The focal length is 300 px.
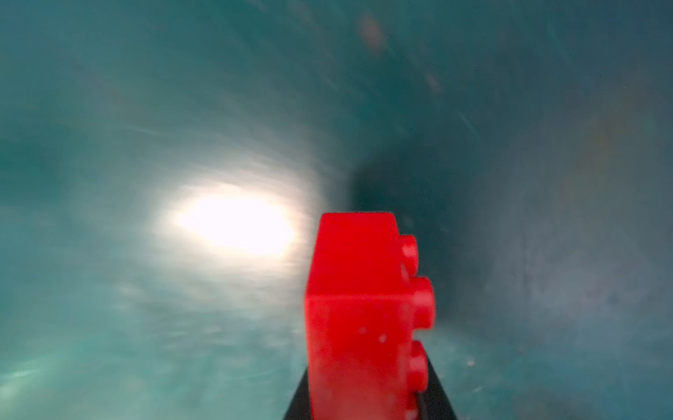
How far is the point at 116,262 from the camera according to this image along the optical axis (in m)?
0.11

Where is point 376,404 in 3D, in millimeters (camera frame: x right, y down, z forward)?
(9, 38, 64)

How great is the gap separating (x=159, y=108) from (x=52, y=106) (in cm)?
3.4

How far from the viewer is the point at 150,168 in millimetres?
100

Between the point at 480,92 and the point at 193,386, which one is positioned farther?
the point at 193,386

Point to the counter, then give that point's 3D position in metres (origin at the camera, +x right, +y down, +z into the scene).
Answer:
[111, 86], at (-0.067, -0.035, 0.092)

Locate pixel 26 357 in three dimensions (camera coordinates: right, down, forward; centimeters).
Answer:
(-13.0, 5.8, 13.7)

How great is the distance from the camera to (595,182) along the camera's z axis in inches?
3.40

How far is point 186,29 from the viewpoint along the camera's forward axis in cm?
8.4

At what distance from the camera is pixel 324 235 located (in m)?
0.07

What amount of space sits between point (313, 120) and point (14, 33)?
88mm

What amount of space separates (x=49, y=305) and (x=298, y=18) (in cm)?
13.9

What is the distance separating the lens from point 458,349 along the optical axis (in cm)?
11.3

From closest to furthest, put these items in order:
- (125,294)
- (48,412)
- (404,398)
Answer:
(404,398)
(125,294)
(48,412)

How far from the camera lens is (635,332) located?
104 mm

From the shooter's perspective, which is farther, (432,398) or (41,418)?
(41,418)

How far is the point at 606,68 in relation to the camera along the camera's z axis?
0.248ft

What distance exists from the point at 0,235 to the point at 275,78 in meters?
0.12
